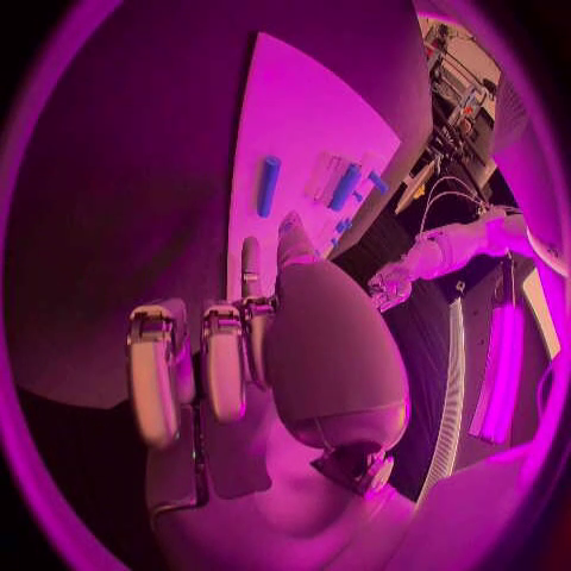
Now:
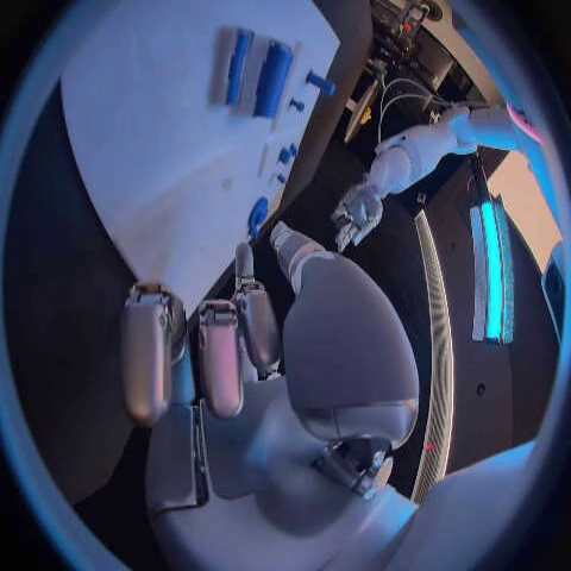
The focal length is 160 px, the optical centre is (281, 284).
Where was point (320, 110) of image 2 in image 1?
[375, 193]
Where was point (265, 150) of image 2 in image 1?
[327, 222]
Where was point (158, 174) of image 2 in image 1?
[266, 227]
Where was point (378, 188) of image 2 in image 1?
[411, 271]
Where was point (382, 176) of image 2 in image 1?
[415, 262]
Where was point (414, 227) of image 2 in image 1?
[448, 314]
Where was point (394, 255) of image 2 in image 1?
[421, 335]
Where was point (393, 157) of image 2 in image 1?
[427, 248]
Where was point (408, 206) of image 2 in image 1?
[446, 292]
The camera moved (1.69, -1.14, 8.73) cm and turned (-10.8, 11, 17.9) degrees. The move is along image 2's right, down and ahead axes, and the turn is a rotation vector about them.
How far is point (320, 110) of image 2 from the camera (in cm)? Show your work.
Match in image 1: (375, 193)
Lens distortion: too large to triangulate
Depth ≈ 30.0 cm
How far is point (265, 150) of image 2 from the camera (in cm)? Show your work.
Match in image 1: (327, 222)
Lens distortion: too large to triangulate
Depth ≈ 21.4 cm
